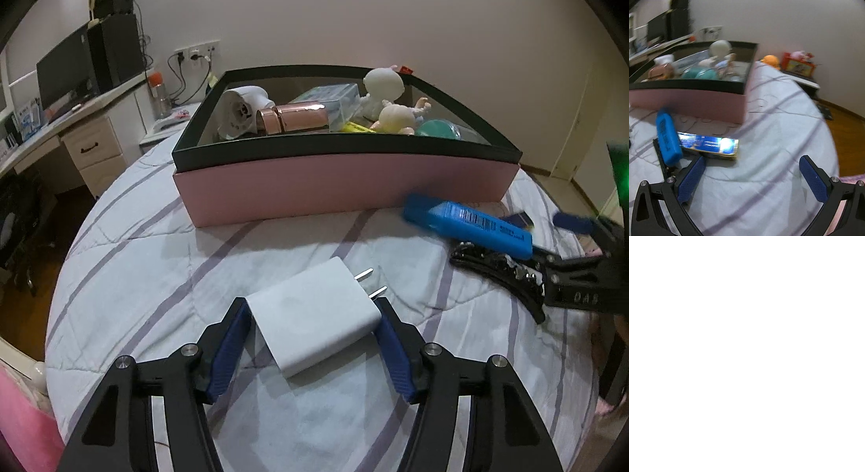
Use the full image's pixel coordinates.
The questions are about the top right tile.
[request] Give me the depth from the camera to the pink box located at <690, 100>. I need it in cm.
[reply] Roughly 12 centimetres
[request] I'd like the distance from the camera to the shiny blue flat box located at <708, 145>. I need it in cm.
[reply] Roughly 10 centimetres
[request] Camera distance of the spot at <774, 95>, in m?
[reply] Roughly 0.18 metres
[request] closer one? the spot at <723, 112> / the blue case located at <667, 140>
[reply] The blue case located at <667, 140>
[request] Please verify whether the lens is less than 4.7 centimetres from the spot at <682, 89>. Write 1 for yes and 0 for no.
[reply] 0
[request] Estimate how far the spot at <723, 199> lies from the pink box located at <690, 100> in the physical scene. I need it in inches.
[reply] Roughly 4 inches
